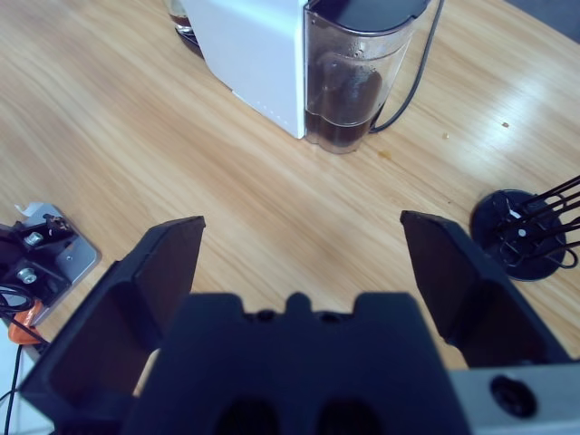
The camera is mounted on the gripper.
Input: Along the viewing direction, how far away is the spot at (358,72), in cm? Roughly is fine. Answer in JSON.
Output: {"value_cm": 23}
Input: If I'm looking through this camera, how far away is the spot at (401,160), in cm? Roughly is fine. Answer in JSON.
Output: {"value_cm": 35}
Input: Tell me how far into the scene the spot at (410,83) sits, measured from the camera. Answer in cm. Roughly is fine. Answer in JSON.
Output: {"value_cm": 39}
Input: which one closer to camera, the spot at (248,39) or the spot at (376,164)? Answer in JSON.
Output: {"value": "spot at (248,39)"}
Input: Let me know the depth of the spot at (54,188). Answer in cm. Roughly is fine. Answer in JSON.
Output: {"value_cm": 35}
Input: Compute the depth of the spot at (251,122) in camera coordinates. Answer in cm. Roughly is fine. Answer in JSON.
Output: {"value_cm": 37}
